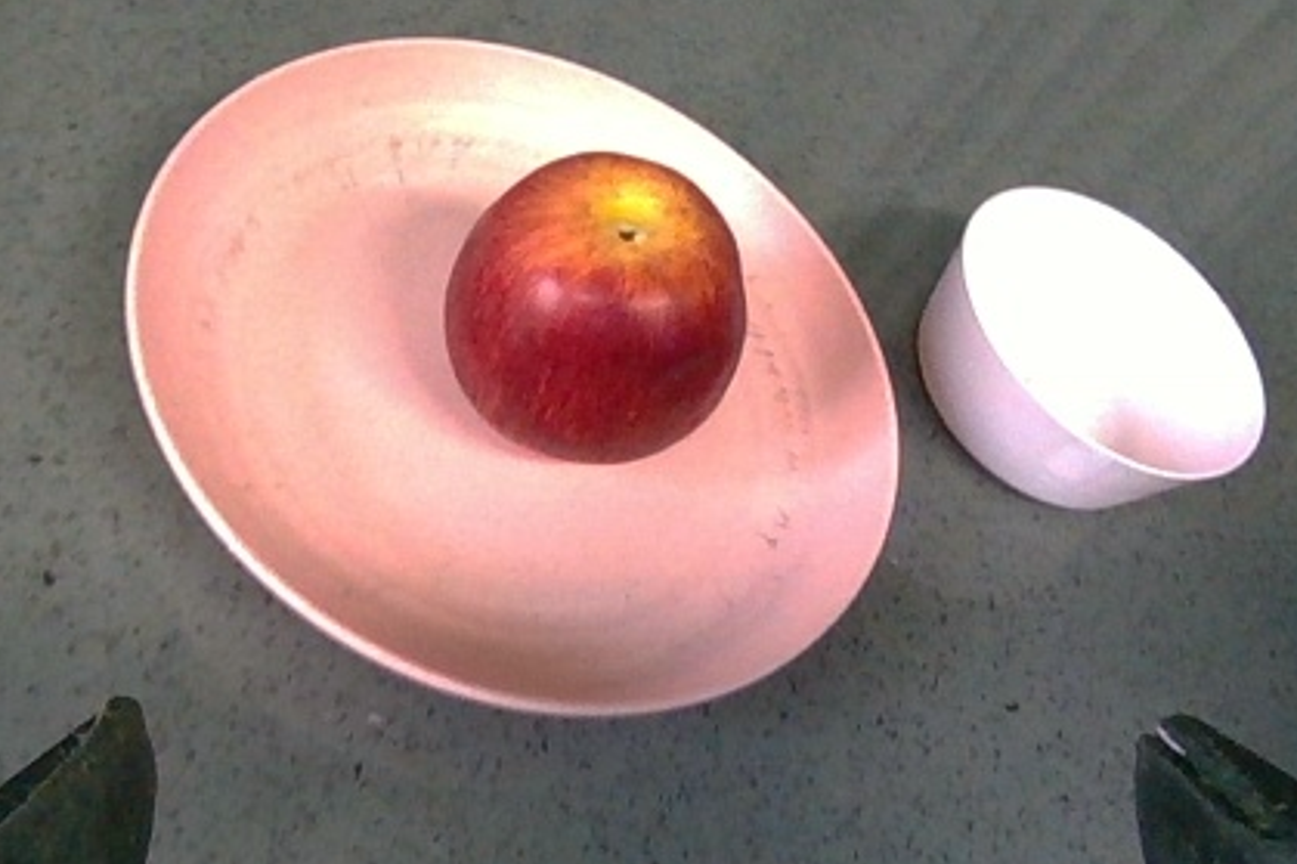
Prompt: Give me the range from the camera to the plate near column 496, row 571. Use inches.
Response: 12.7in

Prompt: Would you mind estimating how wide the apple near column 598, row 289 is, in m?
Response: 0.077m

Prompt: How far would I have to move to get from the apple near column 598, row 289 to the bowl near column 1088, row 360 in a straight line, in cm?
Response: 24.0cm

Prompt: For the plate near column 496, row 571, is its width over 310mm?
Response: No

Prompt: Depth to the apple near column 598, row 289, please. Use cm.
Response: 29.8cm

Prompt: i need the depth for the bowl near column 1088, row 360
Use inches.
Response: 17.6in

